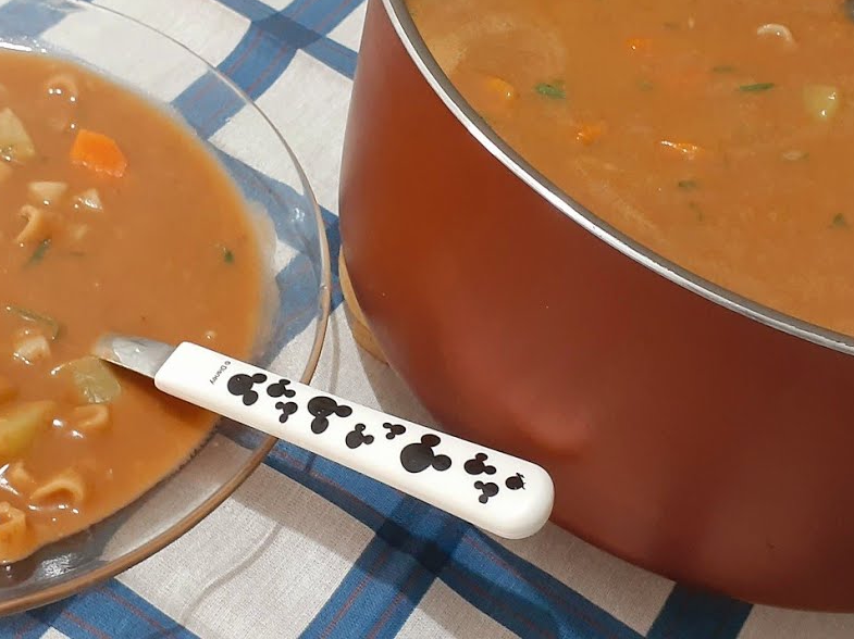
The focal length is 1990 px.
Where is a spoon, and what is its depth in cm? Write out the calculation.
Position in the image: (353, 435)
Edge pixels: (101, 338), (548, 510)
Size in the image = √((548 − 101)² + (510 − 338)²) = 479 px
True size ≈ 11.6 cm
Depth = focal length × true size ÷ size in the image = 1990 × 11.6 ÷ 479 = 48.2 cm
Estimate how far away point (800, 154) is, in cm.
50.2
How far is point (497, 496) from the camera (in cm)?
46.0
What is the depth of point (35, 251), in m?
0.560
